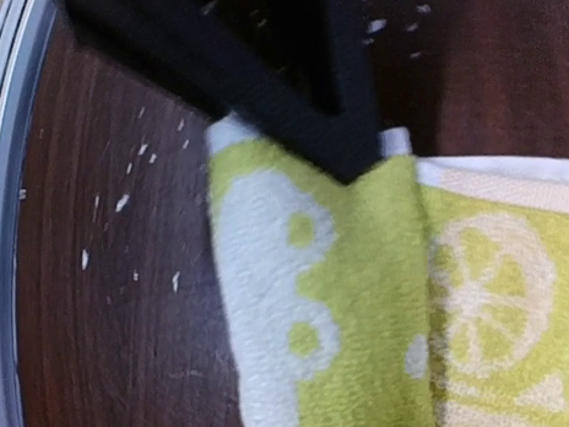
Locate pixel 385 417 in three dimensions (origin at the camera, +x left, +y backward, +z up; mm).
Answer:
(-21, -79, -43)

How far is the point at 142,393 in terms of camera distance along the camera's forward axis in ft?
0.476

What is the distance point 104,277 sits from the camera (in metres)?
0.158

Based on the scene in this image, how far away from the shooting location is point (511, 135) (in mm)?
98

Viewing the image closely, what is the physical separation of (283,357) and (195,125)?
0.095m

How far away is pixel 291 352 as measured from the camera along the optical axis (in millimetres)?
75

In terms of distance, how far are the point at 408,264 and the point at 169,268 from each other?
0.087 m

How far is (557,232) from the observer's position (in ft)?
0.274

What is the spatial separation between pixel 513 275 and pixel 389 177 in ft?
0.124

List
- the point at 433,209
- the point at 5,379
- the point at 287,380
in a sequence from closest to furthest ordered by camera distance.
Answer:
the point at 287,380 → the point at 433,209 → the point at 5,379

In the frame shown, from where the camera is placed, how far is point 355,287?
82 mm

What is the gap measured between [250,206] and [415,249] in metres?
0.039

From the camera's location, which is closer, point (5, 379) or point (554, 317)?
point (554, 317)

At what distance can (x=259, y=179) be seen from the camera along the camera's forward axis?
3.30 inches

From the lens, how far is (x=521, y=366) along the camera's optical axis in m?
0.081

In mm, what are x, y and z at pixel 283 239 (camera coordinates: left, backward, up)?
(0, -80, -5)

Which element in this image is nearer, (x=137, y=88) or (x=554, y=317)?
(x=554, y=317)

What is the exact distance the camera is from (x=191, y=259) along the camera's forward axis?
0.455 feet

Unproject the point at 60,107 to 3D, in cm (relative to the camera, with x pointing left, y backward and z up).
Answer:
(11.3, -18.5, 5.4)

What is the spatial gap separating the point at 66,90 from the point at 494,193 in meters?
0.194

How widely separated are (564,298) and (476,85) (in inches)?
2.42

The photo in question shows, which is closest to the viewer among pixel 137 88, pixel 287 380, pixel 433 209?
pixel 287 380

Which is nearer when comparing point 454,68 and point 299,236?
point 299,236
